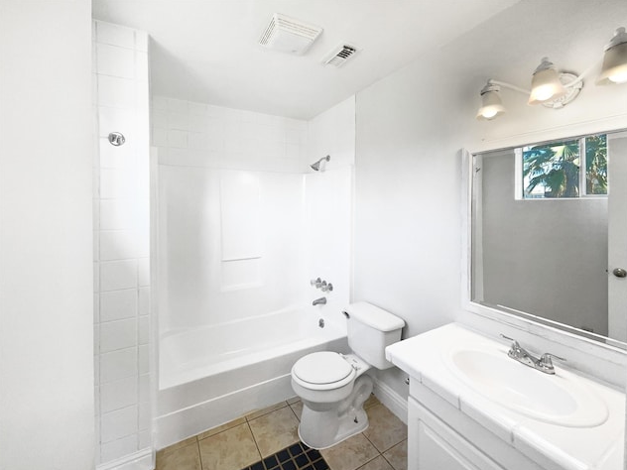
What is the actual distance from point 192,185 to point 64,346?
232 centimetres

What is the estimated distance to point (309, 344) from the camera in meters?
2.04

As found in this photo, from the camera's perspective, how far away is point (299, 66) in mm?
1684

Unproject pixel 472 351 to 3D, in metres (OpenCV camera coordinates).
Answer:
(0.71, 0.52, 1.17)

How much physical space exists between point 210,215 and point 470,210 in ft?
6.66

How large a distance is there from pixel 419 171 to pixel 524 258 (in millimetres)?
722

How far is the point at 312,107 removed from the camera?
237cm

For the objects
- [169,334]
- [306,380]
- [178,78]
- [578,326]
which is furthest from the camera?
[169,334]

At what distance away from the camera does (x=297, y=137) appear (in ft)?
8.95

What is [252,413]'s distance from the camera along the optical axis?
6.01 ft

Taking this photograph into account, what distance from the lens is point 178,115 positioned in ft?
7.17

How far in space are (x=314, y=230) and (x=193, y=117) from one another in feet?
4.86

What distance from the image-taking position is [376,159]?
1.92m

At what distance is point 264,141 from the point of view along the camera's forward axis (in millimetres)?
2568

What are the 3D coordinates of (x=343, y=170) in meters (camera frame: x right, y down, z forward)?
(0.26, -0.56, 2.24)

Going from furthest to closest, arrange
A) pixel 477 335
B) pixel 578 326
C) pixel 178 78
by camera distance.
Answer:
1. pixel 178 78
2. pixel 477 335
3. pixel 578 326

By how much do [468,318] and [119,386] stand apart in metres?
1.82

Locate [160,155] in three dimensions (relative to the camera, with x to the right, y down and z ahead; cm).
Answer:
(-125, -65, 215)

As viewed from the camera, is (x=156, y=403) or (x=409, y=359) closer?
(x=409, y=359)

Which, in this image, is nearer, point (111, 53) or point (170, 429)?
point (111, 53)

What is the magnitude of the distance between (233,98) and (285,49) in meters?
0.88

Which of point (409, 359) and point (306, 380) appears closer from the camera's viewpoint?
point (409, 359)

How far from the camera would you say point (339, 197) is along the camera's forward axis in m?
2.29
